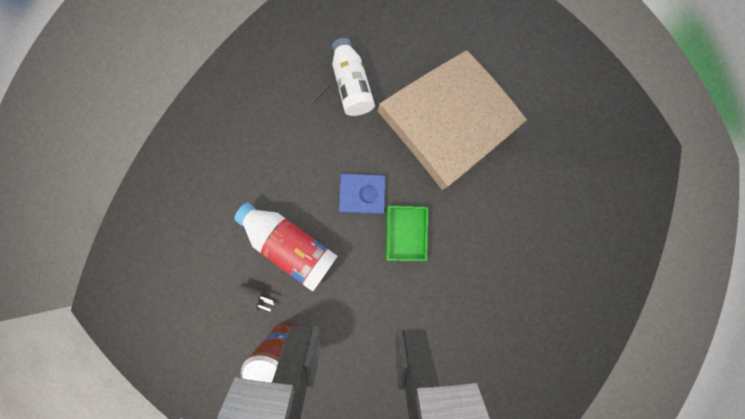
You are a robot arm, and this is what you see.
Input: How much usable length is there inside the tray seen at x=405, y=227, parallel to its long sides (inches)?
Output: About 3 inches
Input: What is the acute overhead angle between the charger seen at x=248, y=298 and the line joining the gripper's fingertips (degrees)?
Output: About 16 deg
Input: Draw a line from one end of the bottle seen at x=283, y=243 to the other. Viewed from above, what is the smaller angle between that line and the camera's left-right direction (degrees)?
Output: About 35 deg
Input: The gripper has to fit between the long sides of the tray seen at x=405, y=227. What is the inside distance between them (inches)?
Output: About 2 inches
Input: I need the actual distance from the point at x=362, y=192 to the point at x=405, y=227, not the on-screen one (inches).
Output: About 3 inches
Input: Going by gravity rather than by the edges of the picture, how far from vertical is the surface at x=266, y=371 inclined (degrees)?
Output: About 90 deg
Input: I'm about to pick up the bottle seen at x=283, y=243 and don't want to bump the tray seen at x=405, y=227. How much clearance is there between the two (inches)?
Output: About 3 inches
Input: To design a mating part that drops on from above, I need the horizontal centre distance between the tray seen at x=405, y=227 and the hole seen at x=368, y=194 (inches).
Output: About 3 inches
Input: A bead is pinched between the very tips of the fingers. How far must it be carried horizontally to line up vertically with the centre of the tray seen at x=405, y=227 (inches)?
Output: About 4 inches
